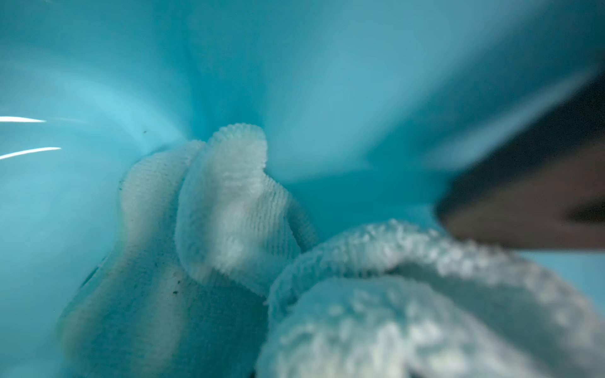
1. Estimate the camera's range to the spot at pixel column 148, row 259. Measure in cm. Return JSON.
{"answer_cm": 10.0}
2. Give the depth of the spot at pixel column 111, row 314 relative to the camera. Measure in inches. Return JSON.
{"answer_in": 3.6}
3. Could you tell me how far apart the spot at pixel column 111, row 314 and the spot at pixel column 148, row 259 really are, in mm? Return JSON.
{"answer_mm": 23}
